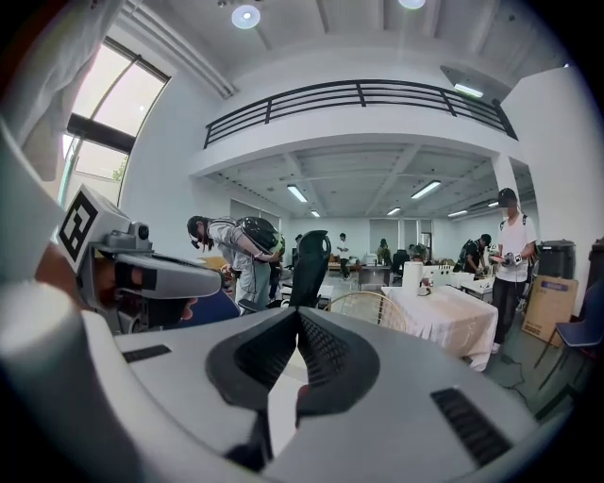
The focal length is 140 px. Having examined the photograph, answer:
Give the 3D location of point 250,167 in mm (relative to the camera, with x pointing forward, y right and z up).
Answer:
(2712, -1041, 1504)

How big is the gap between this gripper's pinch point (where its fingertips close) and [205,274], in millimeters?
86

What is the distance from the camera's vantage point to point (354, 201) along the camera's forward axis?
444.7 centimetres

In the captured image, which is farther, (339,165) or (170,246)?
(339,165)

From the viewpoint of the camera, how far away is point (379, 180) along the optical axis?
3.043 m

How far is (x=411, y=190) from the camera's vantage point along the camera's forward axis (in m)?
3.279

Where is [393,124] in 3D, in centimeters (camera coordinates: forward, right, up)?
(125.0, 111.3, 138.5)

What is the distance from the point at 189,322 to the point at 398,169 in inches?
133.50

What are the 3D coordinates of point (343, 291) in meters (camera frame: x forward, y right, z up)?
(3.617, 1.174, -1.397)

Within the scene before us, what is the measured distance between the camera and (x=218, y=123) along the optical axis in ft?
7.552

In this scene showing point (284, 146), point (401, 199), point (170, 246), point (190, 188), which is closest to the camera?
point (284, 146)

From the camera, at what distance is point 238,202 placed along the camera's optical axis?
3.755 metres

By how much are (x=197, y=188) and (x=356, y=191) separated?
399.7 cm

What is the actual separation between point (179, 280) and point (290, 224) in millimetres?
4849

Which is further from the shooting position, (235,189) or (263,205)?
(263,205)

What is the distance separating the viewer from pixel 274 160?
2498 mm

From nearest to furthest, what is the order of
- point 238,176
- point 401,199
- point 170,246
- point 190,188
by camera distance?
point 170,246 < point 190,188 < point 238,176 < point 401,199

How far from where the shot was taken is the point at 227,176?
3071mm

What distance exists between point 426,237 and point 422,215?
2.736 feet

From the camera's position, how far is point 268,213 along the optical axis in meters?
4.930

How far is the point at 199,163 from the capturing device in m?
2.135

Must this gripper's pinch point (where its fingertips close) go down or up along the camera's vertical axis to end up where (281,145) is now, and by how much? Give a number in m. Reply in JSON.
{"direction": "up", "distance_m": 1.297}

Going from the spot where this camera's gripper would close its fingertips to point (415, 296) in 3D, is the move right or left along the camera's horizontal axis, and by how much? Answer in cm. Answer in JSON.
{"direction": "right", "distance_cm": 88.3}

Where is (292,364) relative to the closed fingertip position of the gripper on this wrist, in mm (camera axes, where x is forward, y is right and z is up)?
(215, -16, -297)

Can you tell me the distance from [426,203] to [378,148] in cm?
368.9

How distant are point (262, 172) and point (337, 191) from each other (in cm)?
219.6

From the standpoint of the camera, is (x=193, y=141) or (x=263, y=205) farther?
(x=263, y=205)
